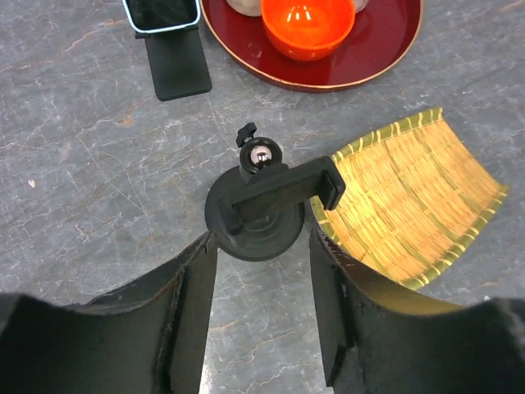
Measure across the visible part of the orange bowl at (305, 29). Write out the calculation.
Actual span ≈ 9.7 cm
Opposite edges: (266, 30), (349, 30)
Span in pixels = 349 - 266 = 83 px
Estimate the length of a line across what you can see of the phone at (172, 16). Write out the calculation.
Actual span ≈ 7.4 cm
Opposite edges: (127, 16), (199, 16)
Span in pixels = 199 - 127 = 72 px
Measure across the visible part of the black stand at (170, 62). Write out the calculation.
Actual span ≈ 6.9 cm
Opposite edges: (150, 68), (203, 55)
Span in pixels = sqrt((203 - 150)^2 + (68 - 55)^2) = 55 px
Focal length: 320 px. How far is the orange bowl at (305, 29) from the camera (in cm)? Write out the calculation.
Distance from the camera = focal length * actual span / span in pixels = 320 * 9.7 / 83 = 37.4 cm
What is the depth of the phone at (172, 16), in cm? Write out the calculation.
Distance from the camera = focal length * actual span / span in pixels = 320 * 7.4 / 72 = 32.9 cm
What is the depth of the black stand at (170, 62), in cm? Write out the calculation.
Distance from the camera = focal length * actual span / span in pixels = 320 * 6.9 / 55 = 40.1 cm
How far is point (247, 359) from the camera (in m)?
0.33
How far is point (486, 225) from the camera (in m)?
0.38
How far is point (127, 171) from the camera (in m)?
0.37
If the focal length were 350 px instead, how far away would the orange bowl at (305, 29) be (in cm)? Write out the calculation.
Distance from the camera = focal length * actual span / span in pixels = 350 * 9.7 / 83 = 40.9 cm
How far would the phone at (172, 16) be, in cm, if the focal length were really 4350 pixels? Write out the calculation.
Distance from the camera = focal length * actual span / span in pixels = 4350 * 7.4 / 72 = 447.1 cm
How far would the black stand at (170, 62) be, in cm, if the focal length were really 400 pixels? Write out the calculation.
Distance from the camera = focal length * actual span / span in pixels = 400 * 6.9 / 55 = 50.2 cm
